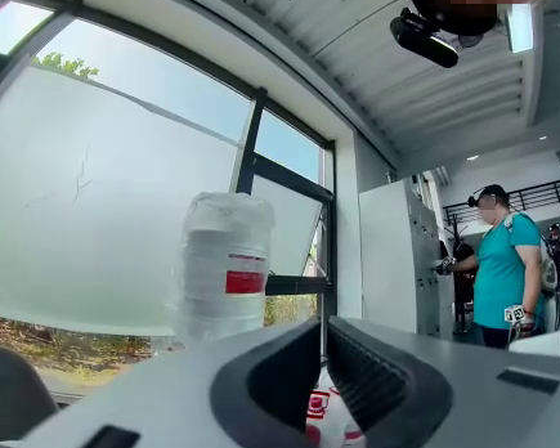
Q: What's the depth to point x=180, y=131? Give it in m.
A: 1.085 m
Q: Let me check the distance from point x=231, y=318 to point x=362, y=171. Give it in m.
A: 1.713 m
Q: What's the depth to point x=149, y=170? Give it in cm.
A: 95.9 cm
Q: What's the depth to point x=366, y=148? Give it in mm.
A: 1895 mm
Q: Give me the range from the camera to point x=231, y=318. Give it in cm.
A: 44.9 cm
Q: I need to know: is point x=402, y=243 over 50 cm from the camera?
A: yes
